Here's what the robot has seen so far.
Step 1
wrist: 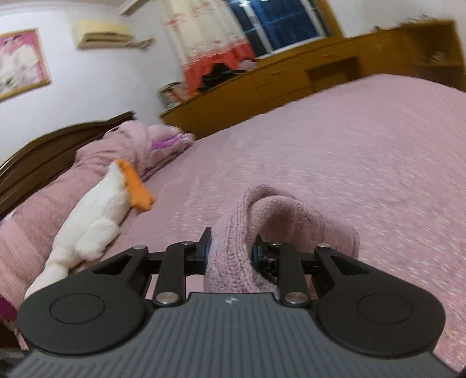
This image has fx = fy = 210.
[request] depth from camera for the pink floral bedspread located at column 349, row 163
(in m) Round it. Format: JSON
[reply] {"answer_m": 0.5}
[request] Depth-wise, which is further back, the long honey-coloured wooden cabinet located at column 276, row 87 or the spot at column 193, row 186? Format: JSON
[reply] {"answer": "long honey-coloured wooden cabinet located at column 276, row 87"}
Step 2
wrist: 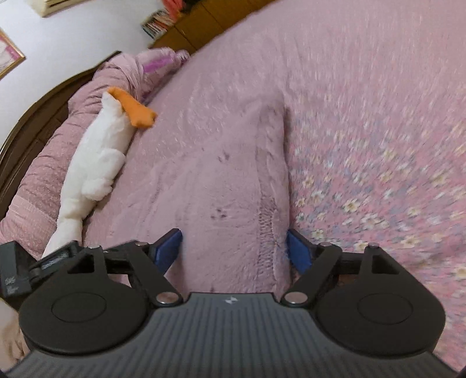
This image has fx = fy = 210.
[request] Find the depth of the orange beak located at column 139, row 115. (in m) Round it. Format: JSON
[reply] {"answer_m": 0.7}
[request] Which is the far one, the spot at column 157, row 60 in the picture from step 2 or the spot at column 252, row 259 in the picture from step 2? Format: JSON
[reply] {"answer": "spot at column 157, row 60 in the picture from step 2"}
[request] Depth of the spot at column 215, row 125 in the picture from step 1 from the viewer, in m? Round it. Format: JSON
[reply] {"answer_m": 2.5}
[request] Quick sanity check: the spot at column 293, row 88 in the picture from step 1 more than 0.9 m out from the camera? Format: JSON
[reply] {"answer": true}
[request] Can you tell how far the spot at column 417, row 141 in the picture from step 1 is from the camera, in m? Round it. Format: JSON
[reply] {"answer_m": 0.4}
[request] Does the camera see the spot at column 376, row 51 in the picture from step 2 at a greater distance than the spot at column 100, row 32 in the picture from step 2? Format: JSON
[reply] {"answer": false}
